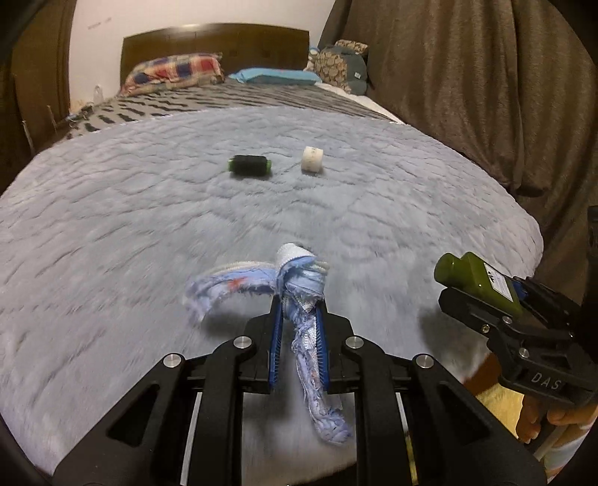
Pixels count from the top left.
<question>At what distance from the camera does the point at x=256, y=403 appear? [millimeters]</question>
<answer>107 millimeters.</answer>
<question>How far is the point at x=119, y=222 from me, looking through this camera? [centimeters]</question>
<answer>18.9 centimeters.</answer>
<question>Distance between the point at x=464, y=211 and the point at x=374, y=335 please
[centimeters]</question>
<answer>30.3 centimeters.</answer>
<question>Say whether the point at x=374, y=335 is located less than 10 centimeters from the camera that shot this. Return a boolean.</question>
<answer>False</answer>
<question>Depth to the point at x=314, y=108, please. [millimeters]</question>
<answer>727 millimeters.</answer>
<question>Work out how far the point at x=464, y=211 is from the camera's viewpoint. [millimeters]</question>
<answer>314 millimeters.</answer>
